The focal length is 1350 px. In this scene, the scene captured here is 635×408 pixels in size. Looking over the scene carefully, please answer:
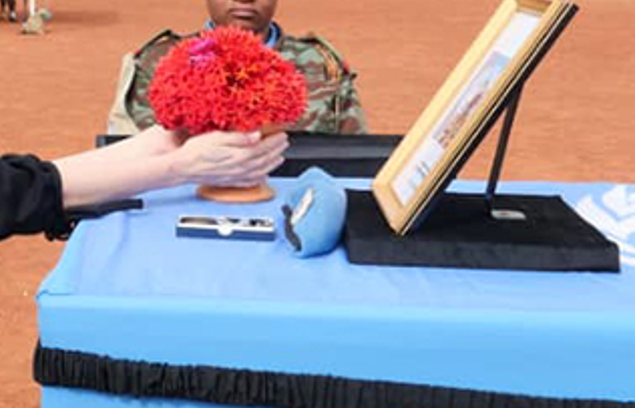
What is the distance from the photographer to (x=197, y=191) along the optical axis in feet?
8.35

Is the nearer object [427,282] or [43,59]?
[427,282]

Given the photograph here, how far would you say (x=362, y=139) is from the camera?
115 inches

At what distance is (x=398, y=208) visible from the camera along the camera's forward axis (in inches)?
85.5

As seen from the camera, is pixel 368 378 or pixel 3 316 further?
pixel 3 316

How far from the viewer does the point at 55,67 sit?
15.2 m

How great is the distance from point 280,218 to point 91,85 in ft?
37.4

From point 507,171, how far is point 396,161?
6.55 metres

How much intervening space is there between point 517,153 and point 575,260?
763cm

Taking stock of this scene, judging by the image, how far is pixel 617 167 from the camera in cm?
916

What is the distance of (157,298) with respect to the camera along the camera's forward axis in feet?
5.95

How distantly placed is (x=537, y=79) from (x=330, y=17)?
10857mm

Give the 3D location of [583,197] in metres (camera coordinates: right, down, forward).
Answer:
(0.52, -0.01, 2.74)

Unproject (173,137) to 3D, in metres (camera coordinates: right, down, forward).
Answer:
(-0.24, -0.11, 2.27)

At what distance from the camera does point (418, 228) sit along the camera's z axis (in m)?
2.14

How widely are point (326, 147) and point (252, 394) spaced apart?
3.87 ft

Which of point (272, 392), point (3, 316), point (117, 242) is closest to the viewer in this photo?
point (272, 392)

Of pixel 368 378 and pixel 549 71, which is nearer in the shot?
pixel 368 378

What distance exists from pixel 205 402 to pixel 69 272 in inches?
11.4

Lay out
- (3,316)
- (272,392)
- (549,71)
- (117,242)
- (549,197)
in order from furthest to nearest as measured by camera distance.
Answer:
(549,71) > (3,316) > (549,197) > (117,242) > (272,392)

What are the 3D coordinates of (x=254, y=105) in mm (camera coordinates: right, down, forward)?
(-106, -164, 2262)

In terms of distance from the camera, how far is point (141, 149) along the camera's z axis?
2125 mm

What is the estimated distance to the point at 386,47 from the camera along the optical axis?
59.3 ft
